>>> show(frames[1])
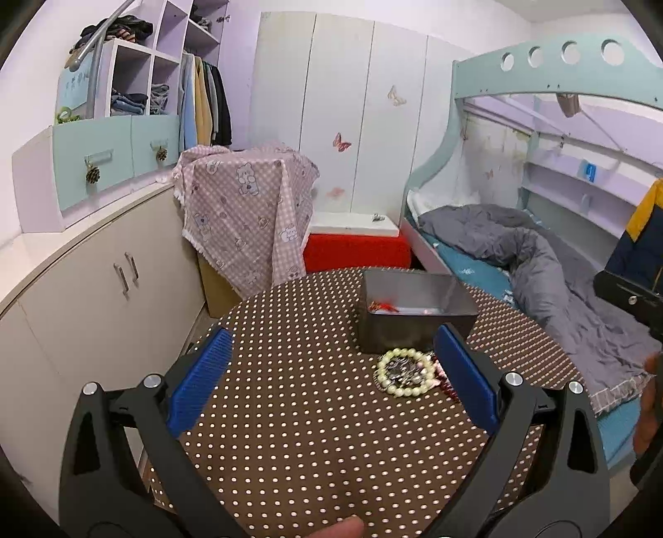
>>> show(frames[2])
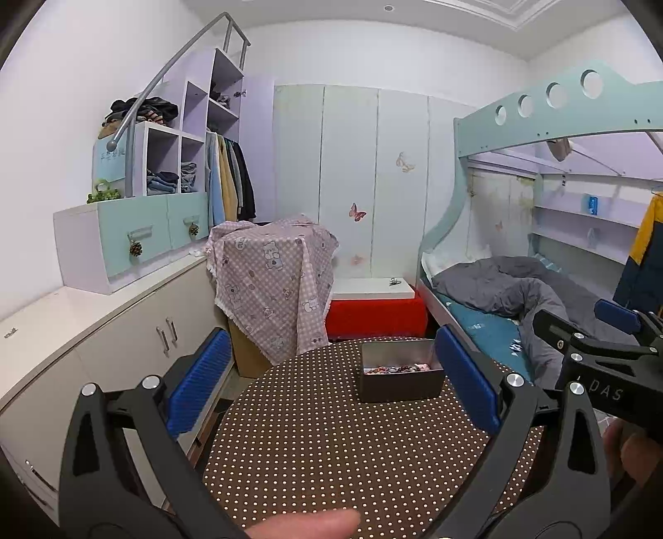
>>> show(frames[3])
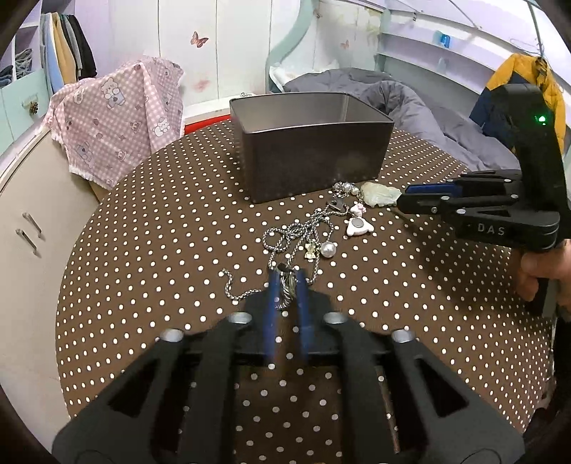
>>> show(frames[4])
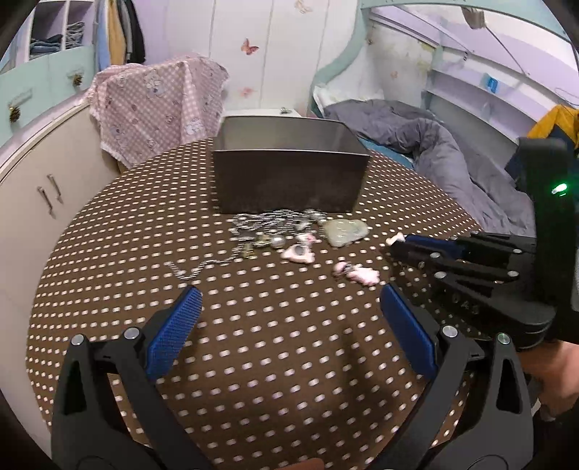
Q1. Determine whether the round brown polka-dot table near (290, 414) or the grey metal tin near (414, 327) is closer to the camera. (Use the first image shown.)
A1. round brown polka-dot table

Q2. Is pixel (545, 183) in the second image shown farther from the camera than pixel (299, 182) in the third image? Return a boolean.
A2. True

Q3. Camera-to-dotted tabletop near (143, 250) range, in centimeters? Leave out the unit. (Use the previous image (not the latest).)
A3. 15

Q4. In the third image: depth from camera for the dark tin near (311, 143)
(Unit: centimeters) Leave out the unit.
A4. 16

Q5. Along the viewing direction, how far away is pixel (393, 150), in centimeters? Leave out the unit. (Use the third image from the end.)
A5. 171

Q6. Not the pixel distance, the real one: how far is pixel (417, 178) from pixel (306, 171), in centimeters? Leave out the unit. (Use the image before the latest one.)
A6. 15

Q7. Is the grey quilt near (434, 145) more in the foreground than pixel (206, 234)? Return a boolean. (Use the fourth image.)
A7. False

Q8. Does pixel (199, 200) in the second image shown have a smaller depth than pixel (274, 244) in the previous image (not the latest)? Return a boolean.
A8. False

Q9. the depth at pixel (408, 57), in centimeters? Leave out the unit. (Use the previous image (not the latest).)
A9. 131

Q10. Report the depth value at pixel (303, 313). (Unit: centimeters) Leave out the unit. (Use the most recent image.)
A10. 15

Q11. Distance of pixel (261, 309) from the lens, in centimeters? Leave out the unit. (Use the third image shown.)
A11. 8

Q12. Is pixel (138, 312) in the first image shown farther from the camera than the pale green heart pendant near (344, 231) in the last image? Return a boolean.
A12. True

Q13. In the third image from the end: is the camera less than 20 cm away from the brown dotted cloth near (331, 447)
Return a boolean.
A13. False

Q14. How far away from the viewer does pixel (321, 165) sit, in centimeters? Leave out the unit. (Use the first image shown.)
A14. 165

